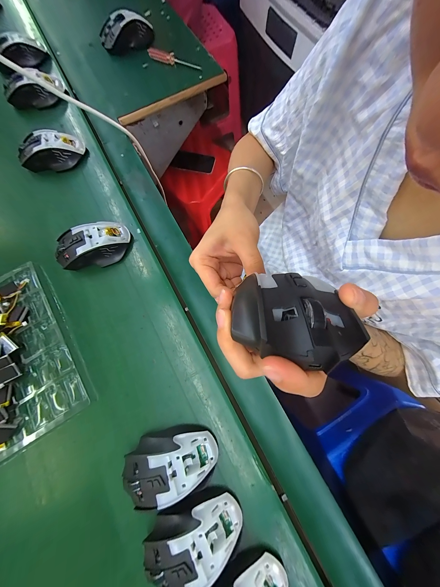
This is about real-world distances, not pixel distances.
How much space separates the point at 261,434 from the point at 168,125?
631mm

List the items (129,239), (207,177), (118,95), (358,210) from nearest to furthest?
(358,210) < (129,239) < (118,95) < (207,177)

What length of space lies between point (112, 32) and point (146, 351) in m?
0.67

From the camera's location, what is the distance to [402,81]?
15.6cm

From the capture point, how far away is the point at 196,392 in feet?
0.92

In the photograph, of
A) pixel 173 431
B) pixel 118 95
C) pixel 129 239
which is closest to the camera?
pixel 173 431

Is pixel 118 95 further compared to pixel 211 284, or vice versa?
pixel 118 95

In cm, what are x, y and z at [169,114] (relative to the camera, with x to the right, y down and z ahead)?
(-11.2, -39.9, 44.7)

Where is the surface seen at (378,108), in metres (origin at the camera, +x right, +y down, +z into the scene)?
(0.136, -0.159, 0.172)

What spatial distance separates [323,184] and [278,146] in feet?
0.32

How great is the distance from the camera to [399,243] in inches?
7.79

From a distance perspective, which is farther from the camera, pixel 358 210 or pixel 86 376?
pixel 86 376

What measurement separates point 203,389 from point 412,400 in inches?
19.80

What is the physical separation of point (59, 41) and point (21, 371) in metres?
0.76

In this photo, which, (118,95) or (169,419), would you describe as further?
(118,95)

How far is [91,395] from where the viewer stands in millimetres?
283

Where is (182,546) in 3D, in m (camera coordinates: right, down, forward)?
(-0.040, 0.268, 0.212)

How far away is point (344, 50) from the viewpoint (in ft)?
0.54

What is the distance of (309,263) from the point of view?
1.114 ft

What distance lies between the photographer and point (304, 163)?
10.18 inches

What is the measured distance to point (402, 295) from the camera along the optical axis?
199 mm

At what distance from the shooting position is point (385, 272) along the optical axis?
0.714 ft

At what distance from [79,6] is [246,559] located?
1.15 meters
